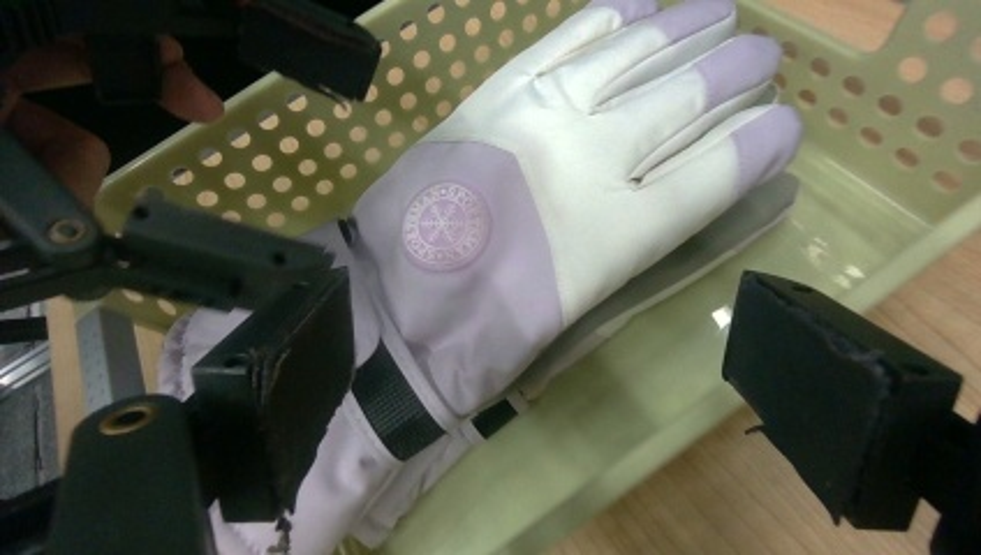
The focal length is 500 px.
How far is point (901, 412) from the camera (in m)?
0.062
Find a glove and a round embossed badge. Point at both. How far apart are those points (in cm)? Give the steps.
Glove: pixel (611, 142), depth: about 16.0 cm
Round embossed badge: pixel (447, 216), depth: about 16.2 cm
Offset in the image plane: about 5.8 cm
Depth offset = 16.2 - 16.0 = 0.2 cm
Distance = sqrt(offset in the image plane^2 + depth offset^2) = sqrt(5.8^2 + 0.2^2) = 5.8 cm
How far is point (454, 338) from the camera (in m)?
0.158
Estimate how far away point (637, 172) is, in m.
0.156
